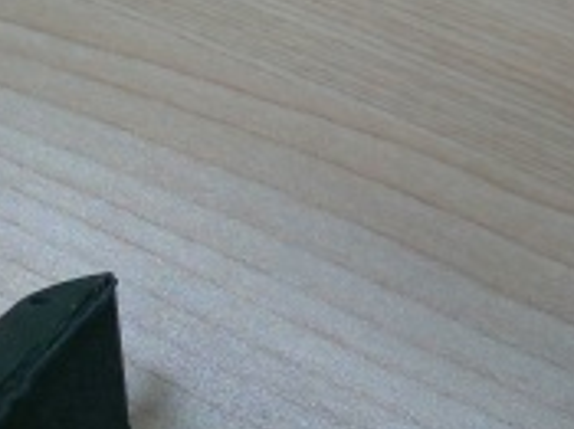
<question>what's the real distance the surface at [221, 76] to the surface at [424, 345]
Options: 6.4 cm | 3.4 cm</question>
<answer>6.4 cm</answer>
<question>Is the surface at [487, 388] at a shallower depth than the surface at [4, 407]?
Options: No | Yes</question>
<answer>No</answer>
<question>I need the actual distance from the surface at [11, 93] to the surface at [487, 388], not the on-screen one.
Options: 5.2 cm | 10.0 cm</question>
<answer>10.0 cm</answer>
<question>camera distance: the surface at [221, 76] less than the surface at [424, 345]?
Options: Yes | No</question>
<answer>No</answer>
